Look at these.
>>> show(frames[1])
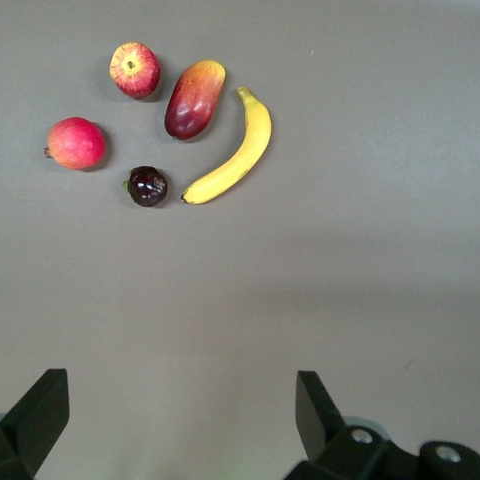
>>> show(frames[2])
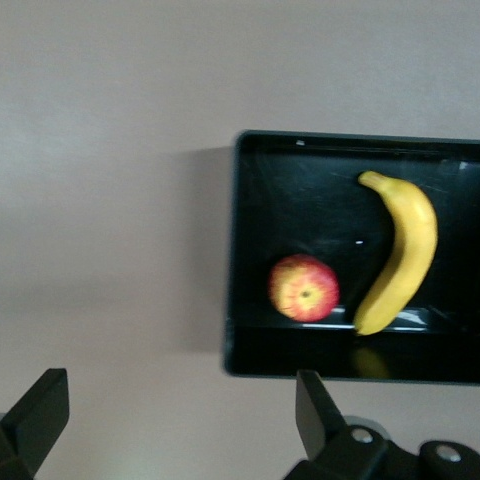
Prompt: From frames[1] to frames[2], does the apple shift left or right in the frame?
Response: Right

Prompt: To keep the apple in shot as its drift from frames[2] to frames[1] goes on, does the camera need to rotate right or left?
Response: Left

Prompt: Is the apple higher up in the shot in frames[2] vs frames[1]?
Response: No

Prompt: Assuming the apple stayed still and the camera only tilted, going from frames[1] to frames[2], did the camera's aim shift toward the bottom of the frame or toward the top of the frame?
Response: Toward the top of the frame

